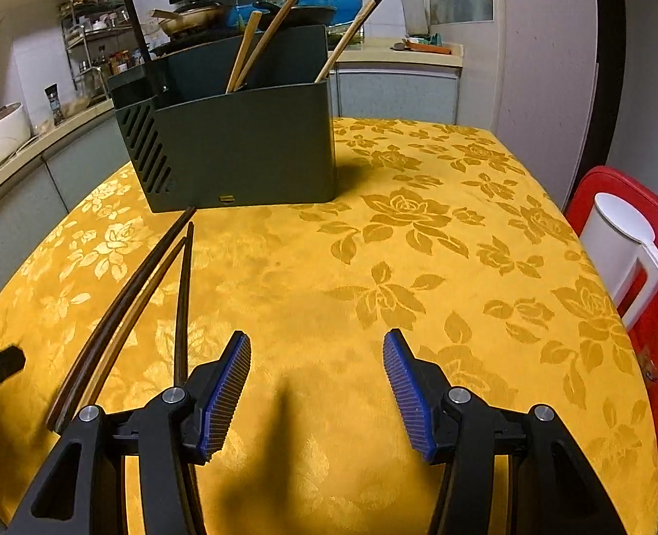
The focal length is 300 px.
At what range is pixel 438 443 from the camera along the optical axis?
0.063m

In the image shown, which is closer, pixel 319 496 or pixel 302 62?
pixel 319 496

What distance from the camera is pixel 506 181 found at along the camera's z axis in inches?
11.97

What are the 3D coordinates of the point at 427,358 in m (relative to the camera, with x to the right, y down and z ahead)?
(0.056, 0.051, 0.158)

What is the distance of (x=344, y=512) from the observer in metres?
0.101

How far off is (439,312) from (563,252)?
0.151 m

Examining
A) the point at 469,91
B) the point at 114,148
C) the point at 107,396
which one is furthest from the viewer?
the point at 114,148

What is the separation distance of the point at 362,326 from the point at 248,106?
19.0 cm

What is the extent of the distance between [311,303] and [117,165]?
3.624 feet

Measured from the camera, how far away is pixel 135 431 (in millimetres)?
63

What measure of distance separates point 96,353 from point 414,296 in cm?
22.3

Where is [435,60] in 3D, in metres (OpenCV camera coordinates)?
(0.327, -0.619, 0.712)

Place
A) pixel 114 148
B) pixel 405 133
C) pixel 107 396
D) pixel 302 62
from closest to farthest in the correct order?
1. pixel 107 396
2. pixel 302 62
3. pixel 405 133
4. pixel 114 148

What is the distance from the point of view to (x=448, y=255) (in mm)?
218

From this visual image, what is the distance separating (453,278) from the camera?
20.1 cm

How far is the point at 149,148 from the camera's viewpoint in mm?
241

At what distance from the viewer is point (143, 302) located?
0.194 m

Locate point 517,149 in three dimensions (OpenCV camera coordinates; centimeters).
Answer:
(48.6, -29.8, 62.4)

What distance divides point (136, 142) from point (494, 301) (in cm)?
33.8

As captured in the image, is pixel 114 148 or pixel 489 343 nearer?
pixel 489 343

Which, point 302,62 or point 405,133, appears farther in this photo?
point 405,133

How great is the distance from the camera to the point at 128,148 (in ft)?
0.790

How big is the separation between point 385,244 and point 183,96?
0.796ft
